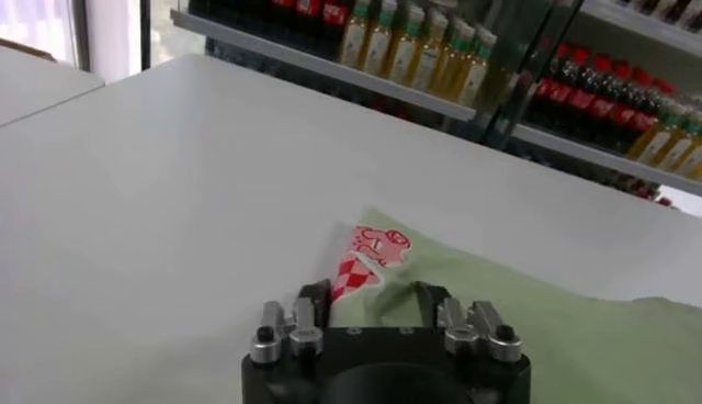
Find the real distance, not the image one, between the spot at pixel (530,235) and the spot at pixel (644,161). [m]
1.07 m

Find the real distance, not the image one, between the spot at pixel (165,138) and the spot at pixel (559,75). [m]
1.09 m

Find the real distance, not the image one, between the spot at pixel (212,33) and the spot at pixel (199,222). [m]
0.91 m

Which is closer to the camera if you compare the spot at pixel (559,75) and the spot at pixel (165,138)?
the spot at pixel (165,138)

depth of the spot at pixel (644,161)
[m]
1.14 m

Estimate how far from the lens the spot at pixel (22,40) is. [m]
1.60 m

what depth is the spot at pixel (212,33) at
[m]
0.97 m

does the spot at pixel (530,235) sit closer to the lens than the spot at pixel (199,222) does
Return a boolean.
false

